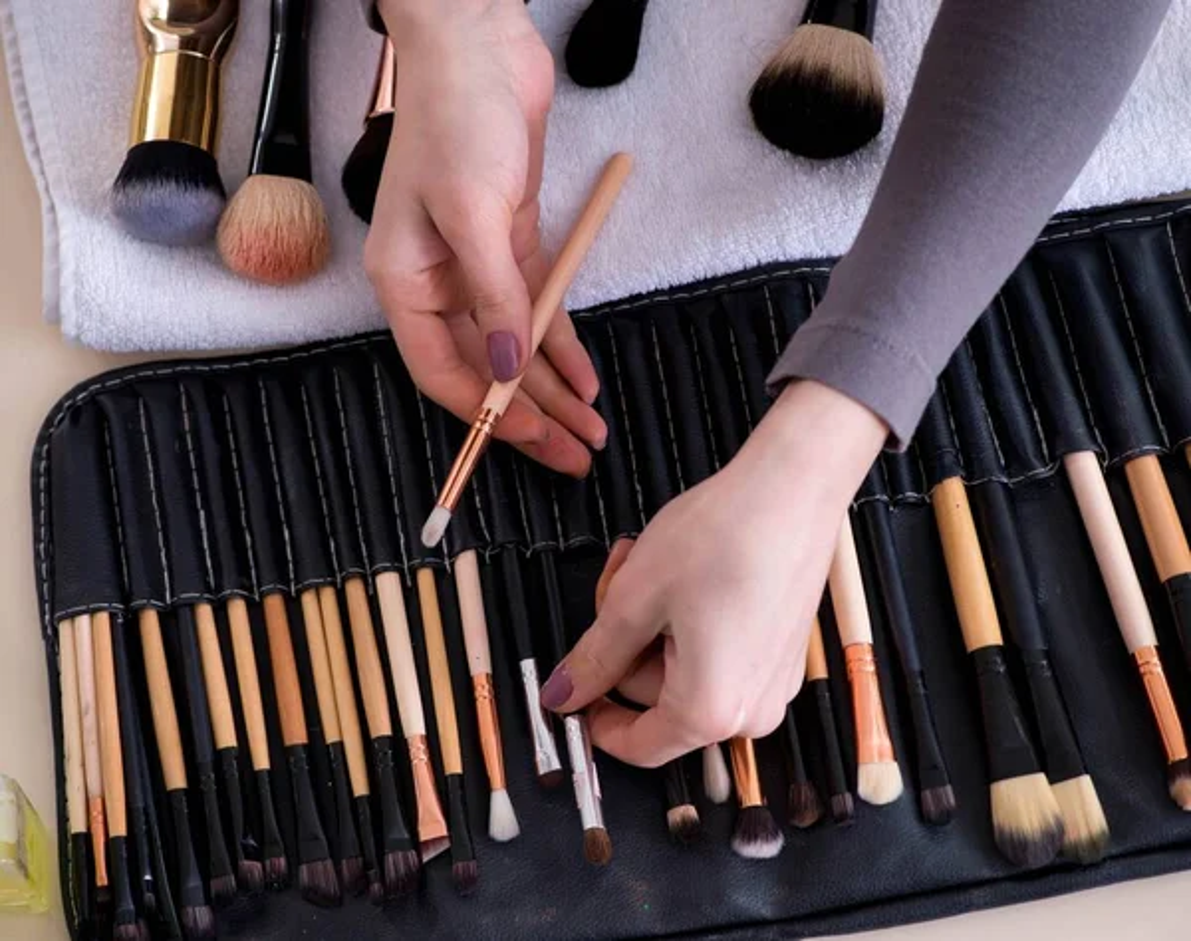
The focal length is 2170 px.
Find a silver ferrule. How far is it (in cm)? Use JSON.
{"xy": [538, 721], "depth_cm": 75.5}
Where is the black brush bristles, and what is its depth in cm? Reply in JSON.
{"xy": [169, 193], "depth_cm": 80.1}
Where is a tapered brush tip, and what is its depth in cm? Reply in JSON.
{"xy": [820, 94], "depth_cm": 80.2}
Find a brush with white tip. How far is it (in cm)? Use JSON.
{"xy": [536, 336], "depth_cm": 76.1}
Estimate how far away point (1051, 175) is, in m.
0.664
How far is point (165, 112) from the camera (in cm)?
82.4
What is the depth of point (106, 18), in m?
0.864
